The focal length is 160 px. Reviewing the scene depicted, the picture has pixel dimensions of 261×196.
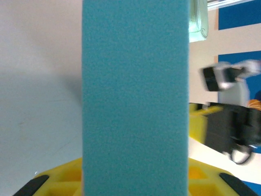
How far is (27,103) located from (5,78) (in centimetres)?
2.4

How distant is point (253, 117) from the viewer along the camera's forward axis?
20.2 centimetres

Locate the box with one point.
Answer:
(134, 81)

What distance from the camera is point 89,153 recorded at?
0.048 m

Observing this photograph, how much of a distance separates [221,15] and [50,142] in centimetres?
84.2

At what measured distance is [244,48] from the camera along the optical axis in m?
0.669

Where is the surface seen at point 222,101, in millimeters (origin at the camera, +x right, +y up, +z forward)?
(144, -6, 249)

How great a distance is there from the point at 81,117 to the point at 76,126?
0.037 feet

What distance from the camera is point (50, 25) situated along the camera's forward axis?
0.146m

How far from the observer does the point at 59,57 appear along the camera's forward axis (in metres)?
0.154

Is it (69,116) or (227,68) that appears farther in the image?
(227,68)

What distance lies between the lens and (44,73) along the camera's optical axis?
0.465ft

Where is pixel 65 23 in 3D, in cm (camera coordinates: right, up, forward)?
(-6.6, 7.4, 16.0)

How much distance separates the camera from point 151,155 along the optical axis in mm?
47

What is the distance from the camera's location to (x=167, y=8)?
4.7 cm

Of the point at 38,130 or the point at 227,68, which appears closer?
the point at 38,130
